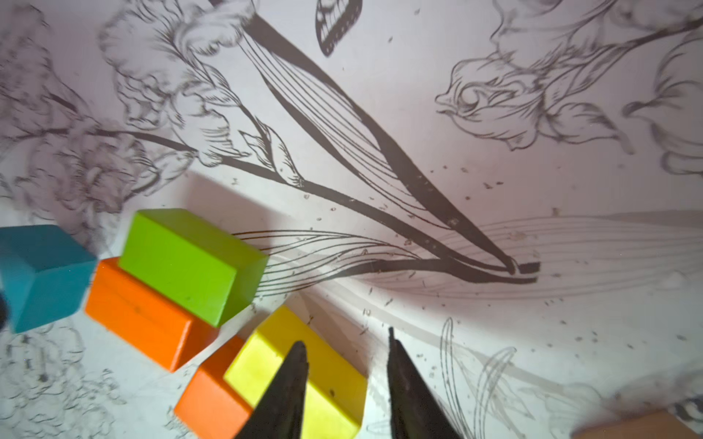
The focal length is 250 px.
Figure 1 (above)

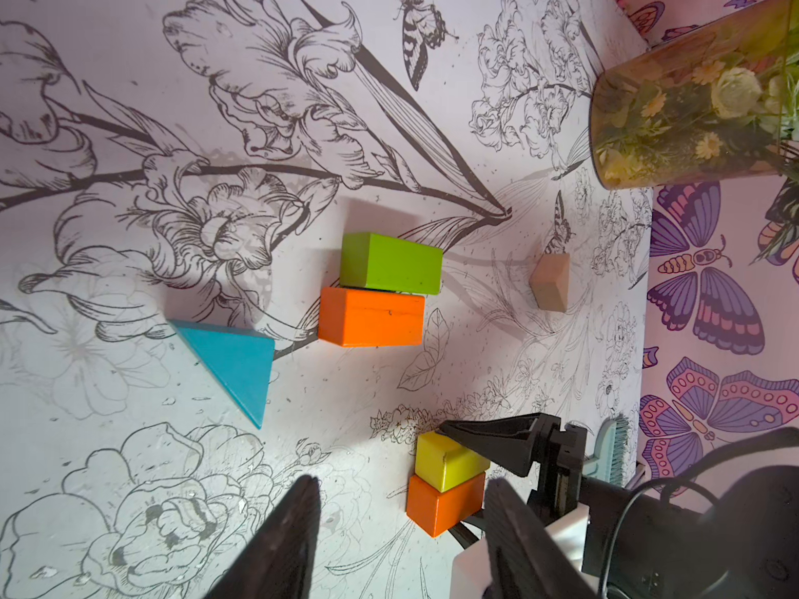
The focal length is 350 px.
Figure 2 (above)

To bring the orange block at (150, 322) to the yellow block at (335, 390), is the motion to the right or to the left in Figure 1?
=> right
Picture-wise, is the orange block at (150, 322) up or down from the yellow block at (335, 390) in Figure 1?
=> up
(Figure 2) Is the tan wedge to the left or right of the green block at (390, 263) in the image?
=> right
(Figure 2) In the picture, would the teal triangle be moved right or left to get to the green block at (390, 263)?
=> right
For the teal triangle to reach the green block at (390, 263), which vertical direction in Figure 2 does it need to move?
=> up
